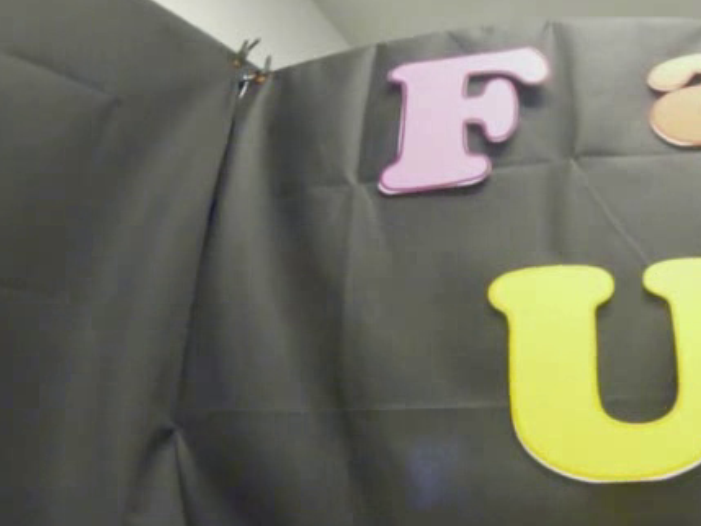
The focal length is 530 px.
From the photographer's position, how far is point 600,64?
852 millimetres

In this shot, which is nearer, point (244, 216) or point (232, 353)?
point (232, 353)

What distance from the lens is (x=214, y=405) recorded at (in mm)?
850

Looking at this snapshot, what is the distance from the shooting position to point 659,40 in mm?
831

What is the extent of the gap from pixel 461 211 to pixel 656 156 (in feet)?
1.086

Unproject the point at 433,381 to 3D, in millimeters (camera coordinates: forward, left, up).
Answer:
(711, -116, -189)

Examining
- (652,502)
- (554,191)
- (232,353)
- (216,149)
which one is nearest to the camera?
(652,502)

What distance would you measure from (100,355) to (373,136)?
642 mm

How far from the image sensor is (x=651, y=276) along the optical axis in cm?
62.3

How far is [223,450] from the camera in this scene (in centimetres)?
80.8

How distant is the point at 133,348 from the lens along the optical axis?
83.3 cm

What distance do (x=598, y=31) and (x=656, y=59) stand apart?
154 mm

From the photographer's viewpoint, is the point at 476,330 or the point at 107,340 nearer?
the point at 476,330

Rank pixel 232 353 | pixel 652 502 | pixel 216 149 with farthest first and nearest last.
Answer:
pixel 216 149, pixel 232 353, pixel 652 502

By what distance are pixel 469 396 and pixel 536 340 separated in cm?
12.8

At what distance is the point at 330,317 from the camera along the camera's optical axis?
834mm

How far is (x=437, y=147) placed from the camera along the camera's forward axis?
35.28 inches

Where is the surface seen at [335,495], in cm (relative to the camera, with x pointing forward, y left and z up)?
(70.9, 3.8, -38.5)

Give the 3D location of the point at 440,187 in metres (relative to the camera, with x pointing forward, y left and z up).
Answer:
(0.856, -0.142, 0.145)

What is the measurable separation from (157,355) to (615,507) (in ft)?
2.553

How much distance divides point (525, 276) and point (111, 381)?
26.55 inches

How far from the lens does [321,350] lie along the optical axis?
0.820 metres

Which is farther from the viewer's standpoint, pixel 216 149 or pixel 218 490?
pixel 216 149
